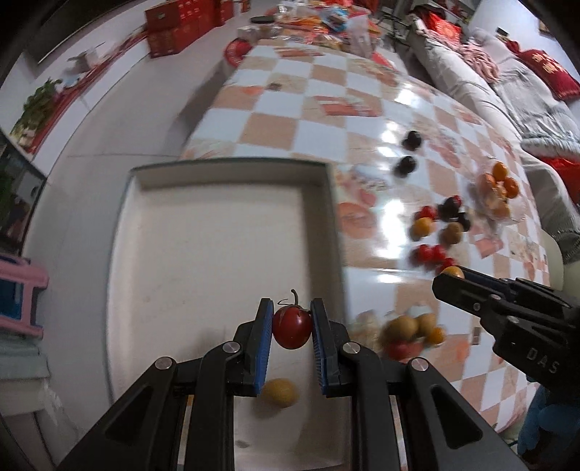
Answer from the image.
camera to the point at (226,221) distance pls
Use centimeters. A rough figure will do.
Its depth is about 21 centimeters.
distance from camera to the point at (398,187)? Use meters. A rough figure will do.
0.25 meters.
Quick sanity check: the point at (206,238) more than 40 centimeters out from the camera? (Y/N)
N
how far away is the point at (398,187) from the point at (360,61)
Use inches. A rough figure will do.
Roughly 13 inches in a straight line.
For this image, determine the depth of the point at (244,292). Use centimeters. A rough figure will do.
Depth: 19 centimeters.
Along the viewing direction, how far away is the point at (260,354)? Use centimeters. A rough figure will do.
Estimated at 8 centimeters.
